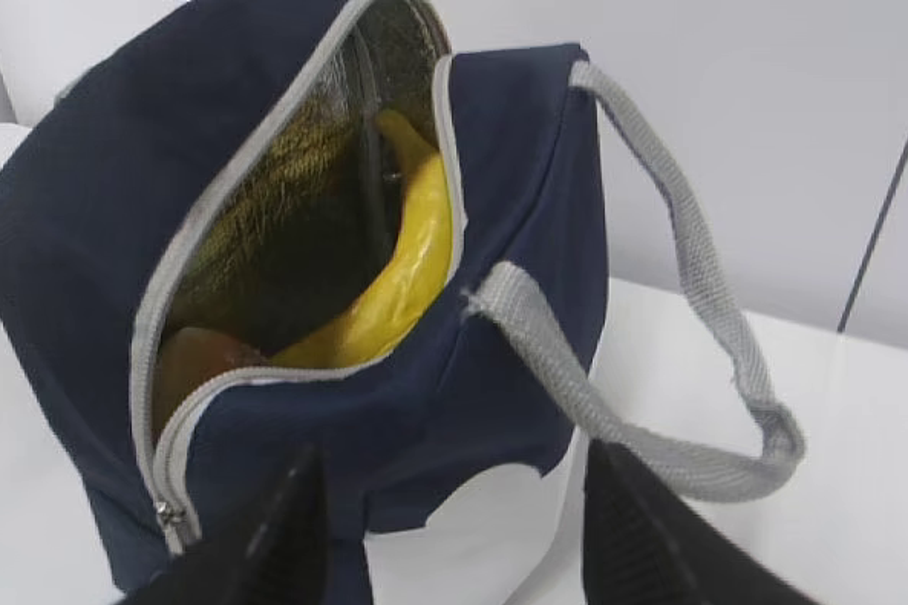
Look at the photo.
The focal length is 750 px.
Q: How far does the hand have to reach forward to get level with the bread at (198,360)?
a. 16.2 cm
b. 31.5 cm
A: a
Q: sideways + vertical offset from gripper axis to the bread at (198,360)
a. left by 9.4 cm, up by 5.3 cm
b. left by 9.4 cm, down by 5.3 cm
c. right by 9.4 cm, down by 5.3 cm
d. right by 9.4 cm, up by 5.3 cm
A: b
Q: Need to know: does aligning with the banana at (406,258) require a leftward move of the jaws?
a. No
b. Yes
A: b
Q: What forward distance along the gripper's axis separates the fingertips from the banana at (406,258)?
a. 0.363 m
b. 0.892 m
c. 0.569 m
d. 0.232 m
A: d
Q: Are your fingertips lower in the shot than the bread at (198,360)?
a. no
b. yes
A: b
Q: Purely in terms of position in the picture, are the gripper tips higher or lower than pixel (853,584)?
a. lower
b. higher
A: b
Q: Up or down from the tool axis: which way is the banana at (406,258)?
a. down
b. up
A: a
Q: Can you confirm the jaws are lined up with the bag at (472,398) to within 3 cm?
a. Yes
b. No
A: a
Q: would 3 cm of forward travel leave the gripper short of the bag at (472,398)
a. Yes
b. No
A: a
